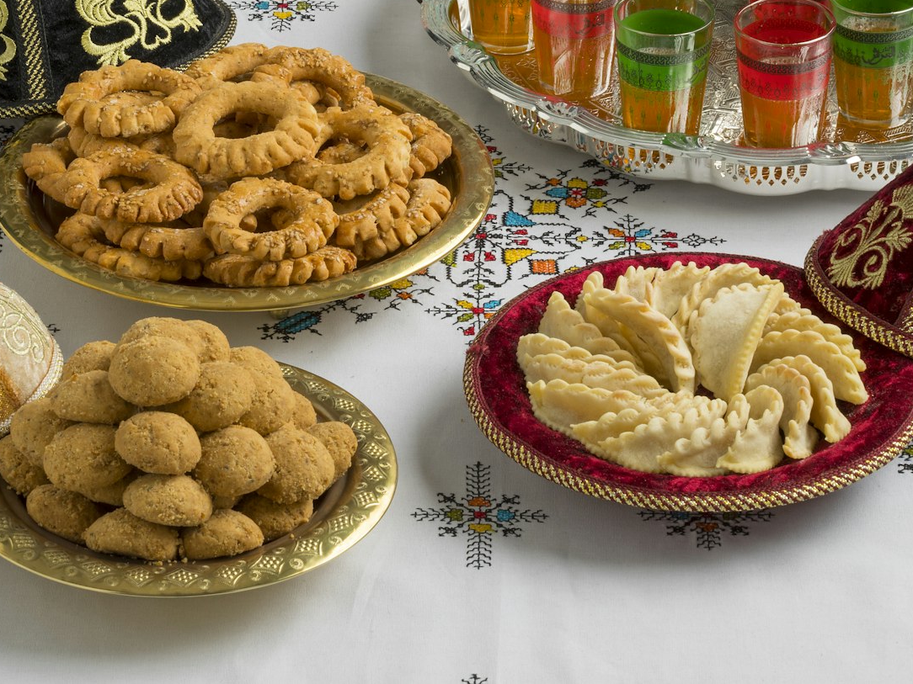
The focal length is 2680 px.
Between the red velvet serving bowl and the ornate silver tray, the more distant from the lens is the ornate silver tray.
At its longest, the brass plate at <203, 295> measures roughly 0.26 metres.
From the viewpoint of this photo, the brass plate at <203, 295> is 1.35 metres away.
